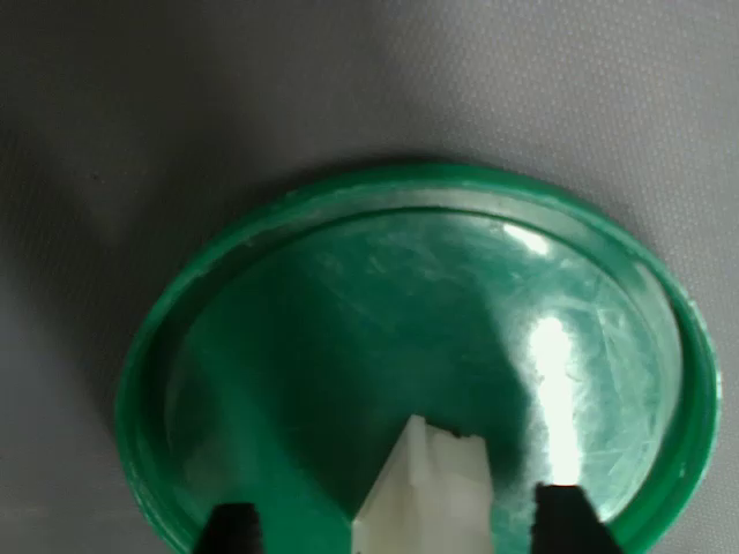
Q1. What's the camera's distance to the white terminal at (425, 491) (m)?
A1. 0.093

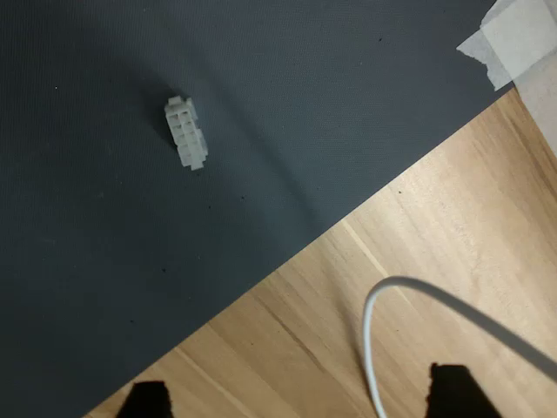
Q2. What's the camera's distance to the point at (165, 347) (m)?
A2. 0.274

